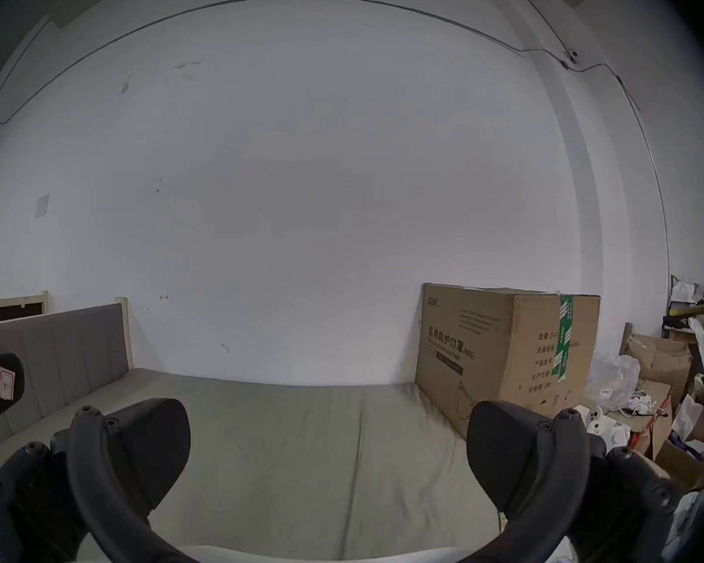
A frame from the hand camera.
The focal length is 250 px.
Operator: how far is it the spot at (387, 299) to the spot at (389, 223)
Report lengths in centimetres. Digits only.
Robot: 34.6
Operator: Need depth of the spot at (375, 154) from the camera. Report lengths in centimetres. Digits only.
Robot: 109.9
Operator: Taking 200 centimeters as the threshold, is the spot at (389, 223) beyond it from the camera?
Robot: no
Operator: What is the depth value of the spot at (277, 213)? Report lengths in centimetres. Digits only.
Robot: 104.2
